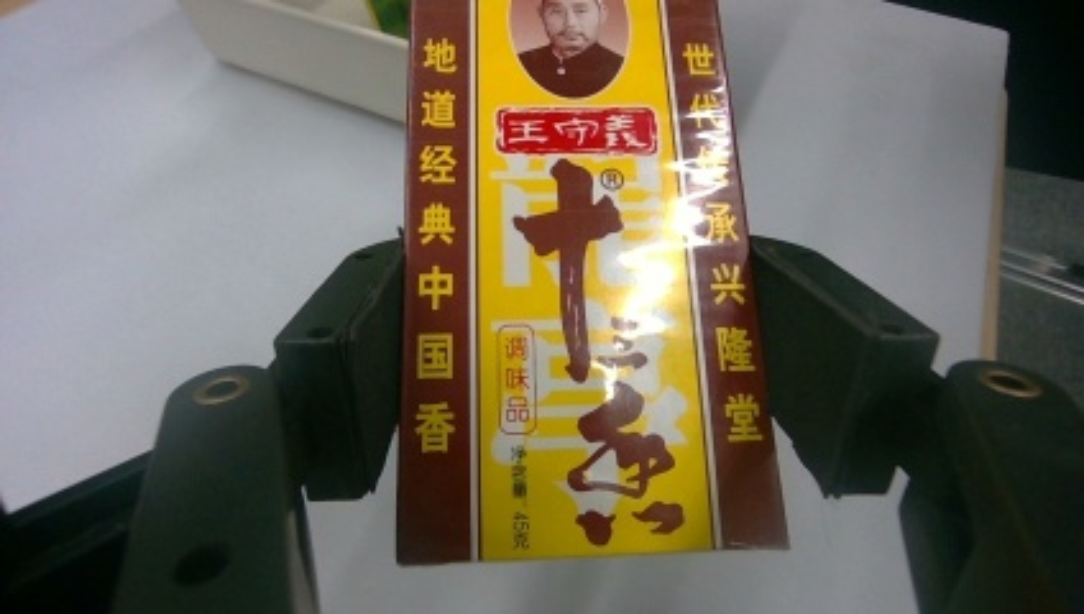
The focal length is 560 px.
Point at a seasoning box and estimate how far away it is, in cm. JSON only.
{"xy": [589, 443], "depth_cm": 7.7}
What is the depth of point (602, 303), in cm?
8.3
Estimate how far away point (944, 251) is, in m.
0.22
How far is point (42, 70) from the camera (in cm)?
28.6
